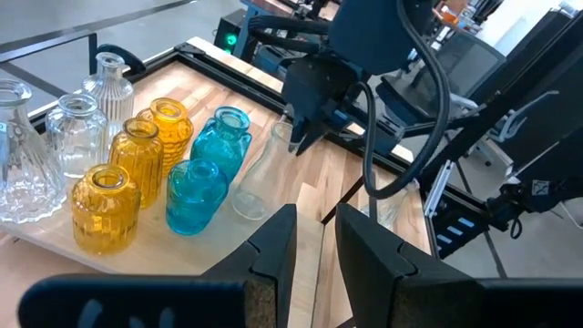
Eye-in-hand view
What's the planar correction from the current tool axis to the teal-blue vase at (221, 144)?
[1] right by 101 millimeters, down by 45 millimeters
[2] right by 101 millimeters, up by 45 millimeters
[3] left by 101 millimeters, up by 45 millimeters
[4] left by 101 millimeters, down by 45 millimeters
4
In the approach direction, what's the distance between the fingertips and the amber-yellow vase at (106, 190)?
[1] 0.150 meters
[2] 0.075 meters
1
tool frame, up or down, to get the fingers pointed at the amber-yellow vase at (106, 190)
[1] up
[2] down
2
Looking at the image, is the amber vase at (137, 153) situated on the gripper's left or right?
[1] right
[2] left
2
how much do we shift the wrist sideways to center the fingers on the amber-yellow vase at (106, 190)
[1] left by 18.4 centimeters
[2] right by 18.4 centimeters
1
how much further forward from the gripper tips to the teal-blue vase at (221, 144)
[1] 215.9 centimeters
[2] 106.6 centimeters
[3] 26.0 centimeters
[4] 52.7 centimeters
3
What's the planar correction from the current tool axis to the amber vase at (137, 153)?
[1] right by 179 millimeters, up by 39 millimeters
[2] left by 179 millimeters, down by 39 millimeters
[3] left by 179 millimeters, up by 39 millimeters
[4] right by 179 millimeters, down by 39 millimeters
2
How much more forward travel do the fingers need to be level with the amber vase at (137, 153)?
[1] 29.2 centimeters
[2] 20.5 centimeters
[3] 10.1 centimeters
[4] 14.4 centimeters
2
